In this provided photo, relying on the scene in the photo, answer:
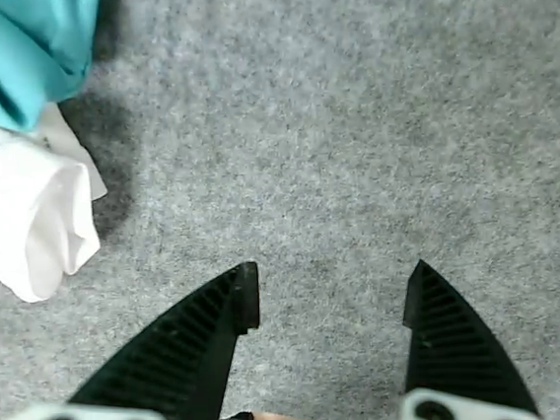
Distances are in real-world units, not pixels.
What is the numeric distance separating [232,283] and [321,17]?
0.09 meters

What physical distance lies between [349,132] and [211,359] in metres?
0.10

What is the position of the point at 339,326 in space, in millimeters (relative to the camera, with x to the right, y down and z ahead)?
(27, 53, 207)

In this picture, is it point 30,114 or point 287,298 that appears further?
point 287,298

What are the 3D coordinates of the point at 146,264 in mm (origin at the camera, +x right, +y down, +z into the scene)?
(-56, 23, 187)

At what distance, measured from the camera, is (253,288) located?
0.12 m

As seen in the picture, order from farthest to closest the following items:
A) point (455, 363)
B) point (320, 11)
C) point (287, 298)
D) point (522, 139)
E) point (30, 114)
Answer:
point (287, 298) > point (522, 139) > point (320, 11) > point (30, 114) > point (455, 363)

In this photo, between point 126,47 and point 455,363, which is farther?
point 126,47

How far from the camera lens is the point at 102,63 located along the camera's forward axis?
0.15 m

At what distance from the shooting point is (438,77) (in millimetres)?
151

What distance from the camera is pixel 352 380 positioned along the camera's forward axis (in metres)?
0.23

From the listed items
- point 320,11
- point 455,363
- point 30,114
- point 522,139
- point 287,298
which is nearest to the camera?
point 455,363

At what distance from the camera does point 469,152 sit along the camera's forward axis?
16.5cm

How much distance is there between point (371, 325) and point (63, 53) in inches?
6.44

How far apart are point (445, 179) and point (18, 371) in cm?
21.5

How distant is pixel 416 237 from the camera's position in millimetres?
183

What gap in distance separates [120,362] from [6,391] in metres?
0.18

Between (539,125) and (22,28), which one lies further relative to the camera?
(539,125)

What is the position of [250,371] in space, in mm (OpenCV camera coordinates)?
(-14, 78, 220)

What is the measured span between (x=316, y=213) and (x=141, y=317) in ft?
0.31

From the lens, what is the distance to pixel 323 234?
18.2 cm

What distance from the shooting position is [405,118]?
6.21 inches

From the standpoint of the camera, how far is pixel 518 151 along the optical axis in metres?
0.17
